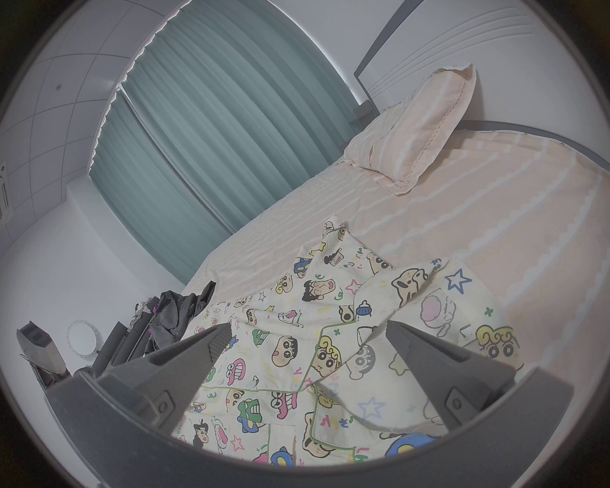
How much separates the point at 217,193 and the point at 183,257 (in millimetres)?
1246

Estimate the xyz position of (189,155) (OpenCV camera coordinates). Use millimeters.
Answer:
(-1144, -879, 1305)

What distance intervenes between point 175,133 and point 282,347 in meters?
2.01

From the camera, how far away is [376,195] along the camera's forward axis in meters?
0.38

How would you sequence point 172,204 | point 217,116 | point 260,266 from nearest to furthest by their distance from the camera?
point 260,266
point 217,116
point 172,204

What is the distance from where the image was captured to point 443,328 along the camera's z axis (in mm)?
113

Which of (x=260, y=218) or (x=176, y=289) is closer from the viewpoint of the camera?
(x=260, y=218)

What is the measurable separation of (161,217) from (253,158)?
1494 mm

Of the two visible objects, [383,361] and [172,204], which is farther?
[172,204]

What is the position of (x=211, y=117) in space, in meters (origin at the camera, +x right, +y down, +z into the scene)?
(-0.845, -1.147, 1.129)

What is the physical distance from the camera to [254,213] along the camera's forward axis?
1666mm

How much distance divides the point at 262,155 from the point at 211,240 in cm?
119.8

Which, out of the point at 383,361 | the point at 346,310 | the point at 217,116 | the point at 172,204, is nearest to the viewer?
the point at 383,361

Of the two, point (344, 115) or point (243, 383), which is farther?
point (344, 115)

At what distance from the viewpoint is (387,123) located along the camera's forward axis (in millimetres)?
504

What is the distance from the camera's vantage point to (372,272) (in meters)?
0.22

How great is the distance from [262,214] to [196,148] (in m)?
1.00

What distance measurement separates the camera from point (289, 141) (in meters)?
1.29

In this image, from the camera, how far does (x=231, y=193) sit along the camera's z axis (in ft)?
5.08

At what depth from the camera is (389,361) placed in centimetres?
12.8

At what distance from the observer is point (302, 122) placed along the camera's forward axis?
3.973ft

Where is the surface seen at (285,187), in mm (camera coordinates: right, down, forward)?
(-187, -539, 1514)

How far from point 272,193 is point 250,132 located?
60.6 cm
